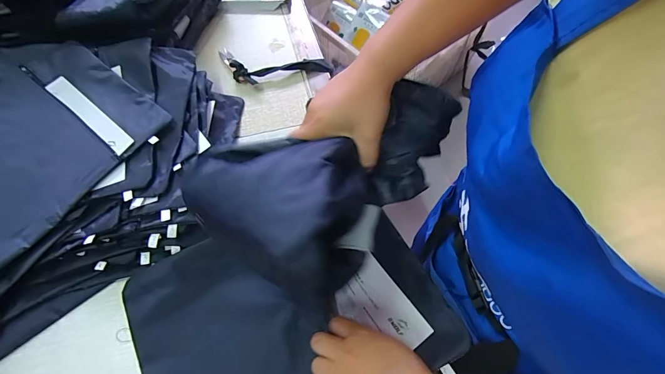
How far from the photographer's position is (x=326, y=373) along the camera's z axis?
1.136 ft

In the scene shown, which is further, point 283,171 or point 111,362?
point 111,362

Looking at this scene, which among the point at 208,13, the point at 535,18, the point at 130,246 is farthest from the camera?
the point at 208,13

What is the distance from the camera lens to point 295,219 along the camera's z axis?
0.278m

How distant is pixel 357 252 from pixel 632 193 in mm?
220

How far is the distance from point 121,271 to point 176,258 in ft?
0.248

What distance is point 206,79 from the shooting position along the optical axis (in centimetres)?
58.3

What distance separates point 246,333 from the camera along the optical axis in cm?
41.5

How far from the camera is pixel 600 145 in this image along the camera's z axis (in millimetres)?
170

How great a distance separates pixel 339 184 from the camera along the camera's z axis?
31.3 cm

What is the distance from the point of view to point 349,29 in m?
1.519

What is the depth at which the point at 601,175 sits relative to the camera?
0.168m

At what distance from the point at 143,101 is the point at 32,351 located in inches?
13.58

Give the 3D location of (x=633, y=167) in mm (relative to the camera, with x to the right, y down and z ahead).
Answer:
(137, -9, 160)

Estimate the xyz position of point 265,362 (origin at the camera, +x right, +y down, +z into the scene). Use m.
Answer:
(-0.076, 0.200, 0.400)

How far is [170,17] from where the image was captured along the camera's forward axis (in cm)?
61.4

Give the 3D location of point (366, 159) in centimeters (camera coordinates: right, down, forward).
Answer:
(3.5, -2.9, 36.8)

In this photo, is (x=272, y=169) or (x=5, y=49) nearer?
(x=272, y=169)

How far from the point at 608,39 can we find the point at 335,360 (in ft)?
1.055

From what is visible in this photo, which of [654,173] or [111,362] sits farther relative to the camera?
[111,362]

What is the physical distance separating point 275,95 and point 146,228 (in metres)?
0.307

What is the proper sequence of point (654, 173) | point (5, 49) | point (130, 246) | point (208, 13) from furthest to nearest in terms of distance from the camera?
point (208, 13)
point (5, 49)
point (130, 246)
point (654, 173)

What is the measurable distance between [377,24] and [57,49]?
49.72 inches
